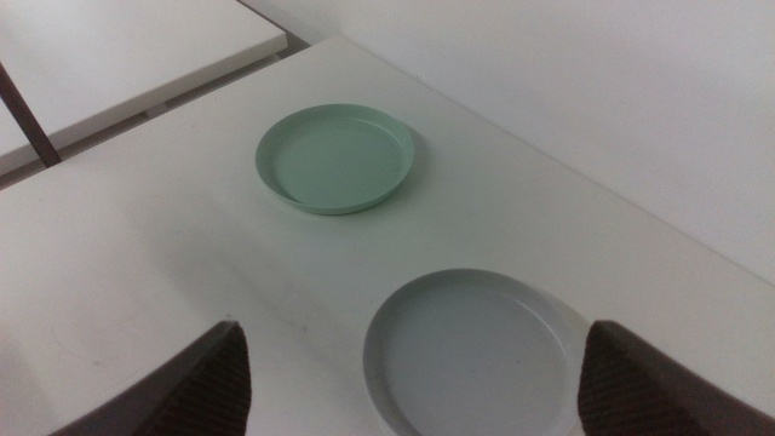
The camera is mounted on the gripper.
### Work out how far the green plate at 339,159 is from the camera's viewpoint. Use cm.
66.9

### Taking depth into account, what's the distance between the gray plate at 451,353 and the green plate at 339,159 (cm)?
28.8

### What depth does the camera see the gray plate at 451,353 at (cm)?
48.7

